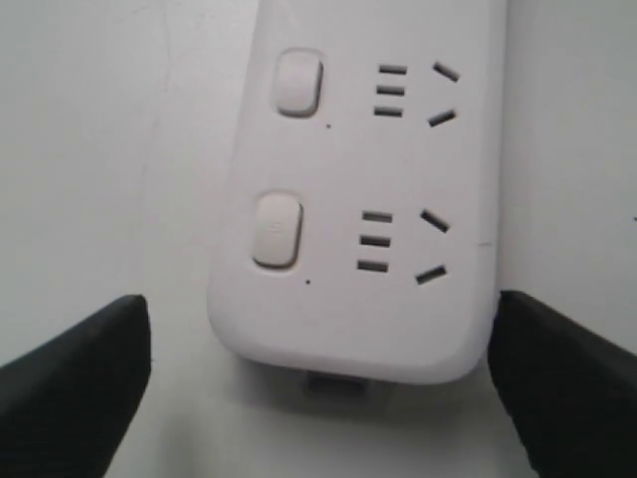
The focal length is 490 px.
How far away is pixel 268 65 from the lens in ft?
0.429

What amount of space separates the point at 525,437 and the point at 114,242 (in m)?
0.125

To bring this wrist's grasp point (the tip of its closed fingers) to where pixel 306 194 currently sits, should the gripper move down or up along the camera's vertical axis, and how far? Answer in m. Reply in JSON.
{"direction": "up", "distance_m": 0.037}

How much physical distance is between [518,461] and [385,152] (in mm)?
90

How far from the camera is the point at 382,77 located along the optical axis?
0.126 m

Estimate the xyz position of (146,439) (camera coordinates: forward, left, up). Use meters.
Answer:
(0.138, 0.048, -0.062)

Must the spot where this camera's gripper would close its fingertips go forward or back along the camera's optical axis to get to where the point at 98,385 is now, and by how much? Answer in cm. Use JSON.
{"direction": "back", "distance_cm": 2.5}

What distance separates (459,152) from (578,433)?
64 mm

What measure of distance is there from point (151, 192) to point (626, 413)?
0.135 meters

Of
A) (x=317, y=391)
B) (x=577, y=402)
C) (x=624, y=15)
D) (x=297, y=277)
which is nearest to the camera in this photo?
(x=577, y=402)

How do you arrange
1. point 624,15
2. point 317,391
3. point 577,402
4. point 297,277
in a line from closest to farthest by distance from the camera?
1. point 577,402
2. point 297,277
3. point 317,391
4. point 624,15

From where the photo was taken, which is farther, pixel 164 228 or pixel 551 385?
pixel 164 228

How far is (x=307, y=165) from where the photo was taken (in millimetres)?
120

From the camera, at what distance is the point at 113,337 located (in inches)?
4.04

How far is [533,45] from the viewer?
0.166 metres

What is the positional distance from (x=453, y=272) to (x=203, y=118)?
0.319 ft

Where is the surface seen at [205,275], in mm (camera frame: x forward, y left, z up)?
(150, 34, -18)

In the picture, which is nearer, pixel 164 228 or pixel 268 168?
pixel 268 168

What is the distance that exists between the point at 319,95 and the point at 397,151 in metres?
0.025

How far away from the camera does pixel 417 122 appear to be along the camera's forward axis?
4.82 inches

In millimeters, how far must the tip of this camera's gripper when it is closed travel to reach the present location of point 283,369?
27

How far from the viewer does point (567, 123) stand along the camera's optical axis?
0.158 metres

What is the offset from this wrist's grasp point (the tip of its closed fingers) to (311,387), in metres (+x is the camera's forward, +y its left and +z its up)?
(0.020, 0.003, -0.017)

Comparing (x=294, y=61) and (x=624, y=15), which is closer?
(x=294, y=61)

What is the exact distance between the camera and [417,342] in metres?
0.109

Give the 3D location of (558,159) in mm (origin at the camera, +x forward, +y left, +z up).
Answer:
(155, -76, 18)

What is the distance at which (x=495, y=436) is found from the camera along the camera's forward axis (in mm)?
135
